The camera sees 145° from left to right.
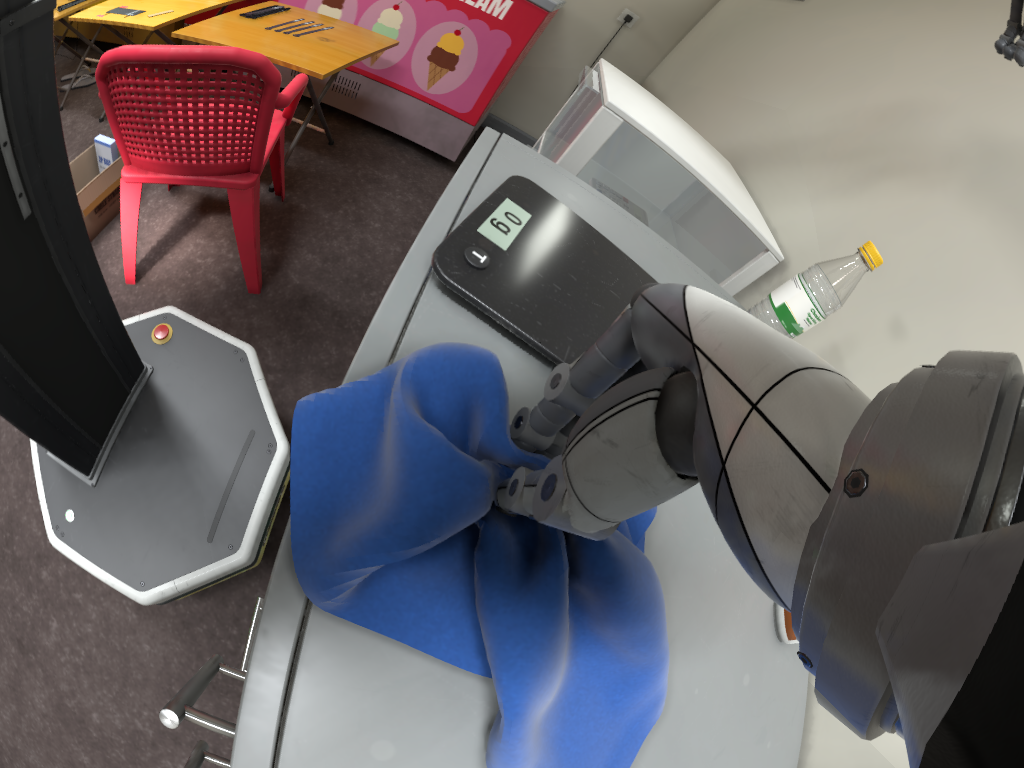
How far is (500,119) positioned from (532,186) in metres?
2.118

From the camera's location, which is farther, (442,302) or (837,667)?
(442,302)

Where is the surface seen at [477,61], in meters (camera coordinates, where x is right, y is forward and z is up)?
(-0.130, 1.183, 1.216)

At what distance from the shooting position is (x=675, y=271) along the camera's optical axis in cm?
44.0

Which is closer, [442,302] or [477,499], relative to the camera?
[477,499]

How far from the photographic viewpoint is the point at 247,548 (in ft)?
1.729

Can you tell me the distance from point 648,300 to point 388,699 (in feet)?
0.611

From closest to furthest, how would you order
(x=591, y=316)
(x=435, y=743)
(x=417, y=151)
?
(x=435, y=743) → (x=591, y=316) → (x=417, y=151)

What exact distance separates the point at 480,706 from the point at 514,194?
1.123 ft

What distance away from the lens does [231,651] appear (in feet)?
1.913

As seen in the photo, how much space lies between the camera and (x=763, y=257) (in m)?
0.558

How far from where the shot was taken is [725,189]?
52.2cm

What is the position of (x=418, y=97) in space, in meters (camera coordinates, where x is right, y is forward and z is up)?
(-0.380, 1.329, 1.165)

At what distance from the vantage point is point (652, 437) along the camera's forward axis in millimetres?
83

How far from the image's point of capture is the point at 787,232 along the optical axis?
0.573m

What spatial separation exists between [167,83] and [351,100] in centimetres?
119.3

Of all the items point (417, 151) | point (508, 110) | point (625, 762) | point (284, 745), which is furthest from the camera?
point (508, 110)

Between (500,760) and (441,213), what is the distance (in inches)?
13.13

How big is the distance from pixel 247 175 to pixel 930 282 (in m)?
1.246

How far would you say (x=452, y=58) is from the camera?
117.9 centimetres

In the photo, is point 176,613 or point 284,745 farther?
point 176,613

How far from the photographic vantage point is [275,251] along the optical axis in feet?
3.444

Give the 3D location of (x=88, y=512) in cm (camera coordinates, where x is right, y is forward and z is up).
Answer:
(-70.3, 38.0, -21.3)
